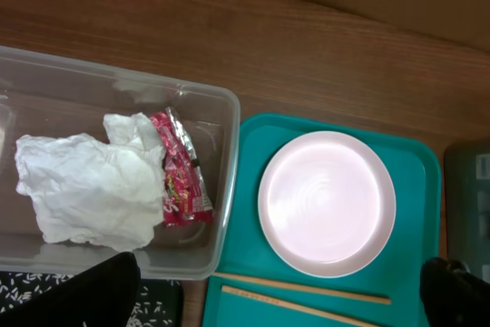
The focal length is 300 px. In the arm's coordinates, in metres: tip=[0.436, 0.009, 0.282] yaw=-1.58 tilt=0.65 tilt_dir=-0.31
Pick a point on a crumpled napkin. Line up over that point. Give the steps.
Crumpled napkin: pixel (81, 185)
Where the gripper would land: (229, 225)
Gap right in the picture ≈ -0.167 m
Gap up in the picture ≈ 0.043 m
Picture right, in the arm's axes = (cos(yaw), sin(yaw)) = (cos(-1.58), sin(-1.58)) = (-0.009, -1.000)
Picture up, in the arm's axes = (-sin(yaw), cos(yaw)) = (1.000, -0.009)
Move = gap right × picture right + gap up × picture up = -0.167 × (-0.009, -1.000) + 0.043 × (1.000, -0.009) = (0.045, 0.167) m
Target = tip + move = (0.436, 0.009) + (0.045, 0.167) = (0.481, 0.176) m
Length of the move = √(0.045² + 0.167²) = 0.173 m
Lined up already (within 0.02 m)? 0.173 ≥ 0.02, so no
